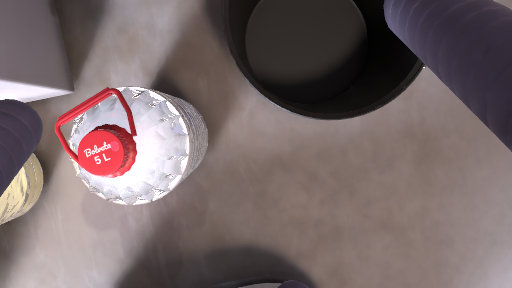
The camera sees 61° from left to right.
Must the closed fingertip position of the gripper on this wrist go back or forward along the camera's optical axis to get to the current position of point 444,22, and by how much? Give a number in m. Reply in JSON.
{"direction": "back", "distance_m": 0.060}

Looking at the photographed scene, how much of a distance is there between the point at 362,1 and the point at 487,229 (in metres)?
0.50

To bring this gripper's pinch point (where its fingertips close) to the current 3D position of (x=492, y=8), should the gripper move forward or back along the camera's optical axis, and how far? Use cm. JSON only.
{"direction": "back", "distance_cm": 6.4}

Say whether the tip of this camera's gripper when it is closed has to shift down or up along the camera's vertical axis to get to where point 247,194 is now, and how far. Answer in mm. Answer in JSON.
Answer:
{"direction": "down", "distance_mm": 93}

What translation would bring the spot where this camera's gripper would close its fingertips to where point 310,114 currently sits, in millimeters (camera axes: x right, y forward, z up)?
(78, 446, 43)

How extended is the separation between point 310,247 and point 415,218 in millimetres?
209

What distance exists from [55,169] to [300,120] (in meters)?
0.47

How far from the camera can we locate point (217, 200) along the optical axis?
0.83 meters

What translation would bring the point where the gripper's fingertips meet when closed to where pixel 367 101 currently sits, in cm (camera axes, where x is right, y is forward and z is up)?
(16.3, 47.9, 6.3)

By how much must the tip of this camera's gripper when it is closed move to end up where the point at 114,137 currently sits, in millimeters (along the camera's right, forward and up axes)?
(-137, 299, 10)

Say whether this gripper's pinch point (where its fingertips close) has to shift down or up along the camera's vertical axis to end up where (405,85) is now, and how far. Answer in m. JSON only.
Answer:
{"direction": "up", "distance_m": 0.081}

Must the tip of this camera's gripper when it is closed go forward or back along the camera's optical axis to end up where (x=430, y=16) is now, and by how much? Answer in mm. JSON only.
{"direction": "back", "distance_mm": 55}

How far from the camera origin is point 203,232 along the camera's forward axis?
833 millimetres

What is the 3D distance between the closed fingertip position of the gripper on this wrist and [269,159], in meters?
0.69

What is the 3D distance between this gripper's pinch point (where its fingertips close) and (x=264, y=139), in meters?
0.69

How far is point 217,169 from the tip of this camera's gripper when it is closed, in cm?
69.0

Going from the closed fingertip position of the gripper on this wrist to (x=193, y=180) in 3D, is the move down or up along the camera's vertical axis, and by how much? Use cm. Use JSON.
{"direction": "down", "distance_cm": 6.6}

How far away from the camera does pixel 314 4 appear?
0.81 meters

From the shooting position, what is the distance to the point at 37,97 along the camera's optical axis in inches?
30.70

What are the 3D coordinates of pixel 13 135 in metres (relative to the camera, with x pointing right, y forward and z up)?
(-0.062, 0.112, 0.002)
